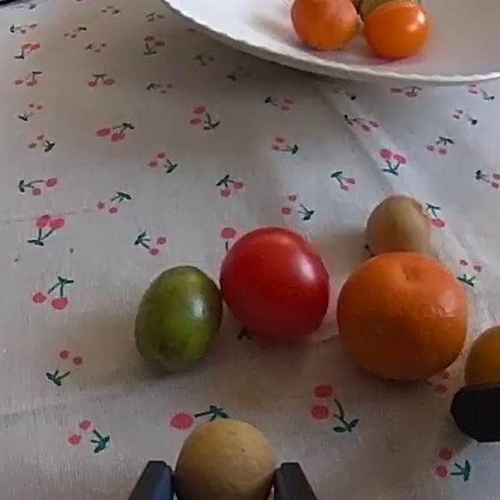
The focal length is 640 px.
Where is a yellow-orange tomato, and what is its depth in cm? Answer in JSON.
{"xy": [321, 16], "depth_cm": 30.6}
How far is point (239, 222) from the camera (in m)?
0.26
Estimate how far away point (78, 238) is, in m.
0.26
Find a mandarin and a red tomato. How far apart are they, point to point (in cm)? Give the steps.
Mandarin: at (403, 309), depth ≈ 18.9 cm
Red tomato: at (273, 278), depth ≈ 20.5 cm
Difference across the image ≈ 4.0 cm
Depth difference = 20.5 - 18.9 = 1.6 cm
Distance = sqrt(difference across the image^2 + depth difference^2) = sqrt(4.0^2 + 1.6^2) = 4.3 cm
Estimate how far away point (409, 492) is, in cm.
18.8
